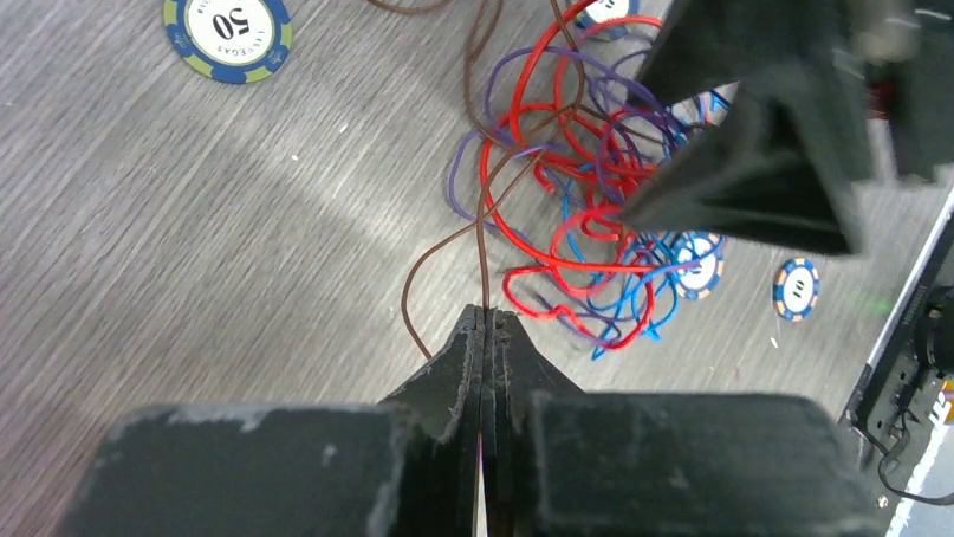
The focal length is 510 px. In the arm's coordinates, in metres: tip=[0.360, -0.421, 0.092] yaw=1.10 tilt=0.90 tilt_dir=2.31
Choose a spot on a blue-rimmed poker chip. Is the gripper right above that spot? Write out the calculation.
Blue-rimmed poker chip: at (227, 21)
Going straight down, the gripper lands at: (419, 288)
Gap right in the image ≈ -0.071 m
Gap up in the image ≈ 0.098 m
Image right, in the arm's axes = (cos(yaw), sin(yaw)) = (cos(1.10), sin(1.10)) = (0.454, 0.891)
Image up, in the arm's axes = (-sin(yaw), cos(yaw)) = (-0.891, 0.454)
Move = gap right × image right + gap up × image up = -0.071 × (0.454, 0.891) + 0.098 × (-0.891, 0.454) = (-0.120, -0.019) m
Target = tip + move = (0.360, -0.421) + (-0.120, -0.019) = (0.240, -0.440) m
Distance to move = √((-0.120)² + (-0.019)²) = 0.121 m
Lined up (within 0.02 m)? 0.121 ≥ 0.02, so no
